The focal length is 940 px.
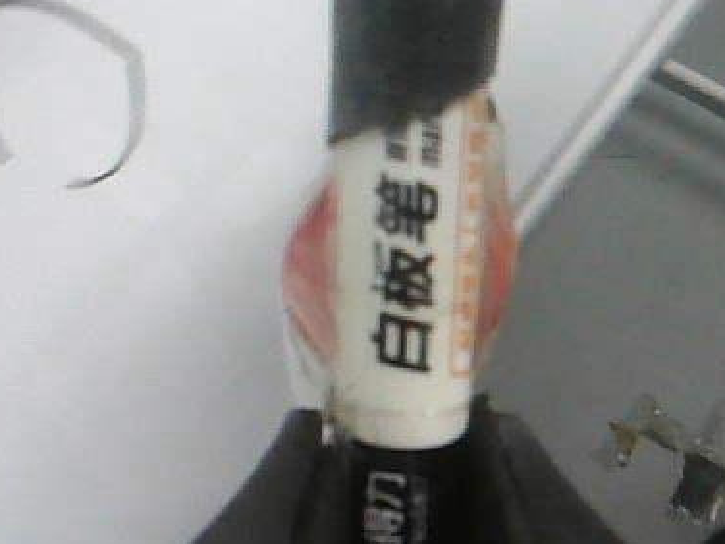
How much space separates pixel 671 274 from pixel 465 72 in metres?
1.199

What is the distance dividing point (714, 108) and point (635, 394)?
17.10 inches

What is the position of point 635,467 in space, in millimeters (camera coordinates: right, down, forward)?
(328, 235, 1125)

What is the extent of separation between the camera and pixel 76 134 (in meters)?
0.298

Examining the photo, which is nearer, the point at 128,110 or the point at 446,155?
the point at 446,155

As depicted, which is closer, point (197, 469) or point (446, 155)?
point (446, 155)

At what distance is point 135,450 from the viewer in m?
0.341

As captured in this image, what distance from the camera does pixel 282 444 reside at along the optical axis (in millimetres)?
111

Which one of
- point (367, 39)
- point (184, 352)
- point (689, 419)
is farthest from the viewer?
point (689, 419)

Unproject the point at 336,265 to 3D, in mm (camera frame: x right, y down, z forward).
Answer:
(-3, -1, 103)

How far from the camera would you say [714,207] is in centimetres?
126.2

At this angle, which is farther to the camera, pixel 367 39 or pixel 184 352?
pixel 184 352

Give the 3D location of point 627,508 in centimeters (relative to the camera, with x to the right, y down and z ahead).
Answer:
(31.3, 27.9, 110.7)

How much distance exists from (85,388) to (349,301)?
241 millimetres

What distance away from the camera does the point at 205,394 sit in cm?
35.3

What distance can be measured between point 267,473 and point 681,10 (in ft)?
1.362

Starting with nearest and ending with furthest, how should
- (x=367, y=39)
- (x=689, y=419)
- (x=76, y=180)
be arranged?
1. (x=367, y=39)
2. (x=76, y=180)
3. (x=689, y=419)

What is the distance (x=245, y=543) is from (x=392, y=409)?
24mm

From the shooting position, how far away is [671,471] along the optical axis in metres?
1.120

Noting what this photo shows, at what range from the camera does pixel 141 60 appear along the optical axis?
0.996ft

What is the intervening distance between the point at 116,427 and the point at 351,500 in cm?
24.2

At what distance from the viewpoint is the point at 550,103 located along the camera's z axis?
1.376ft

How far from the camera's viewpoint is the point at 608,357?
1181 millimetres
